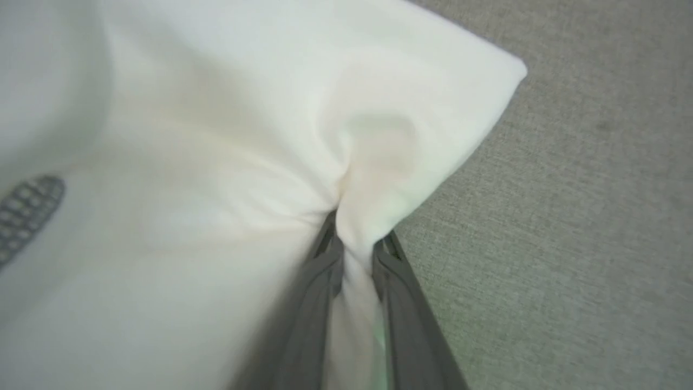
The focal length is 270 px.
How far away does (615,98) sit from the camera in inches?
4.11

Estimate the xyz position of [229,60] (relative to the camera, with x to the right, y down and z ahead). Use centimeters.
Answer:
(-4.4, -5.1, 10.1)

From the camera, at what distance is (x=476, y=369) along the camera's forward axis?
0.096 meters

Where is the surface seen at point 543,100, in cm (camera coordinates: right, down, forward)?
(7.8, -3.7, 10.4)

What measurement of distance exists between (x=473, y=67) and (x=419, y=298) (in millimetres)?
89

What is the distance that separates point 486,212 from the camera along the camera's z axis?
99mm

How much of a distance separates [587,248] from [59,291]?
0.660ft

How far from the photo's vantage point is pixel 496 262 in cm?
9.8

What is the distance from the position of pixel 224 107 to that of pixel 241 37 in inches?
1.11

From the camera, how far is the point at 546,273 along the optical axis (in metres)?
0.098

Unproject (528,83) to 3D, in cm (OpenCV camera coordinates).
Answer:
(7.3, -4.4, 10.4)

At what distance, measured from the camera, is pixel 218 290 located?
0.314ft

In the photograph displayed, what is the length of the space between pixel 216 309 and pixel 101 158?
0.244ft

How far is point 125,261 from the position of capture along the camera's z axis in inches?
3.87

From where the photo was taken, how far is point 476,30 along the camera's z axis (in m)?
0.106

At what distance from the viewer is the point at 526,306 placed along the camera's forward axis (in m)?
0.097

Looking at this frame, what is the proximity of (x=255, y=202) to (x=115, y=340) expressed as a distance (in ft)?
0.221

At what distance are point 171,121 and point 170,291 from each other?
0.212ft
